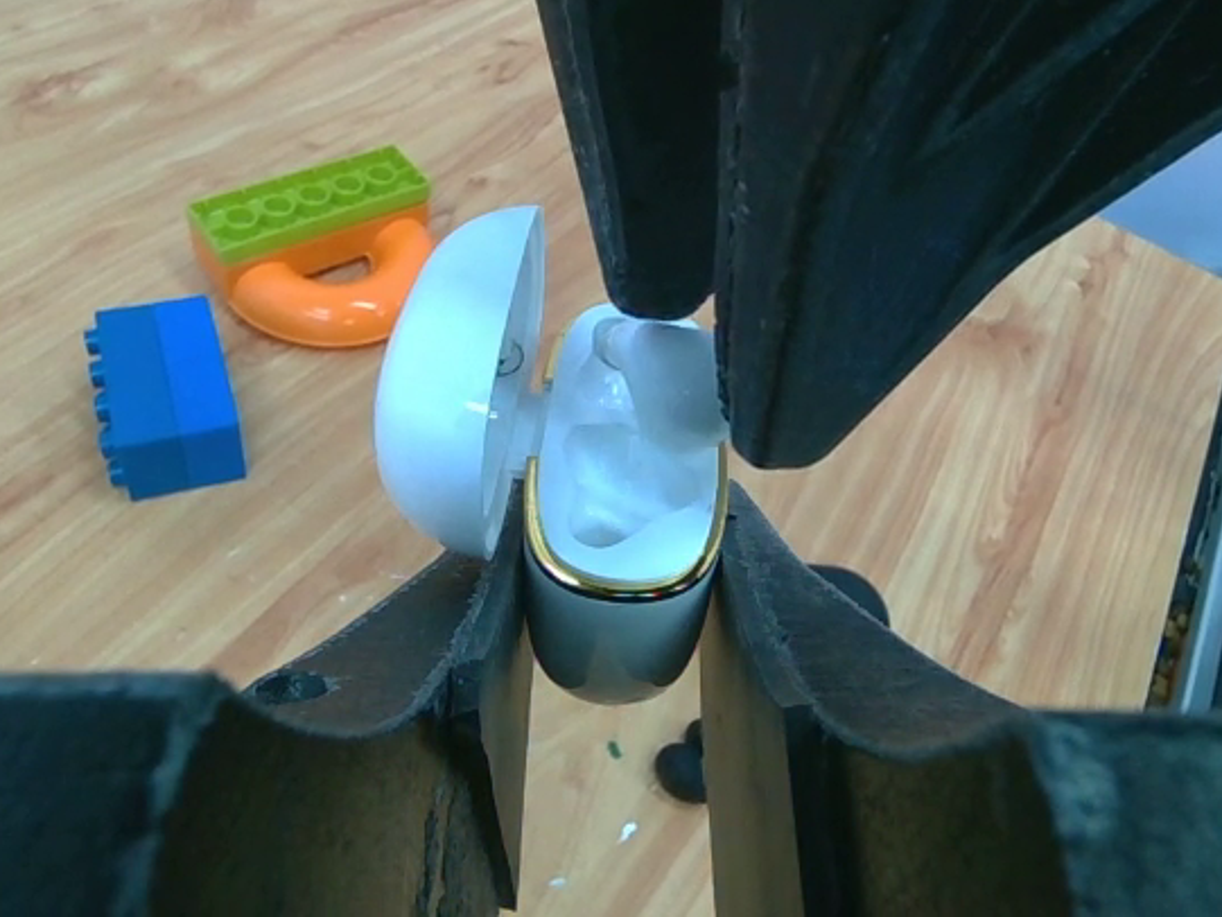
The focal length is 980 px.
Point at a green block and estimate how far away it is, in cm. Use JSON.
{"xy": [260, 217], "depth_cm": 40.3}
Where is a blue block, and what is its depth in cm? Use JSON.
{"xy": [168, 407], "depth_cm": 32.7}
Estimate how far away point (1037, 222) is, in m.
0.072
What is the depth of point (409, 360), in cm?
10.0
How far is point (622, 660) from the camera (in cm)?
10.5
